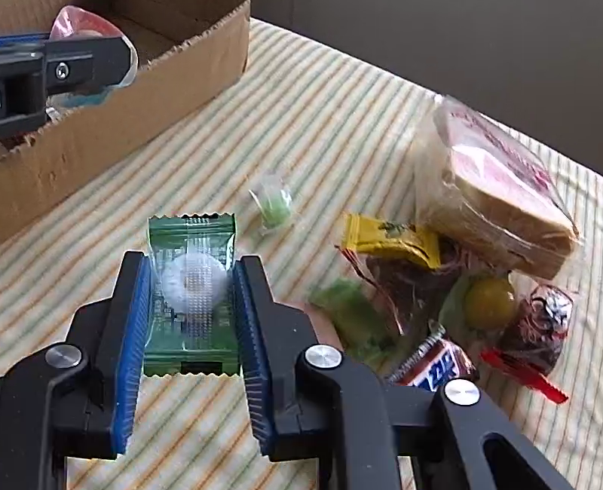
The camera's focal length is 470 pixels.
Question: Pixel column 332, row 129 — depth? Answer in inches.
Answer: Roughly 11.8 inches

Question: Check which of pixel column 498, row 369 and pixel column 266, row 467 is farther from the camera.
Answer: Pixel column 498, row 369

Question: Ranking pixel column 488, row 108 and pixel column 181, row 377 by distance from the camera, which comes out farther?
Answer: Pixel column 488, row 108

Question: What's the depth of pixel column 60, row 246 in this frame? Answer in inches.
Answer: Roughly 8.4 inches

